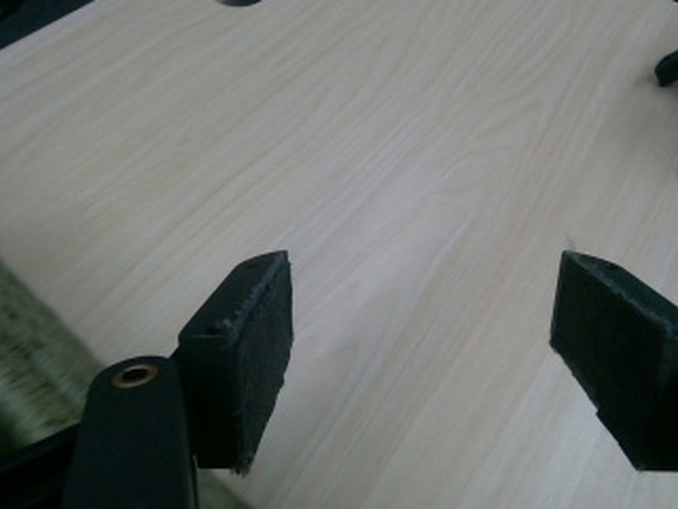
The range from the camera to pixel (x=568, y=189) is 12 inches.
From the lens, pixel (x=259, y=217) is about 12 inches away.
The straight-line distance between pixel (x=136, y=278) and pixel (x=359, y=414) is 6 inches.
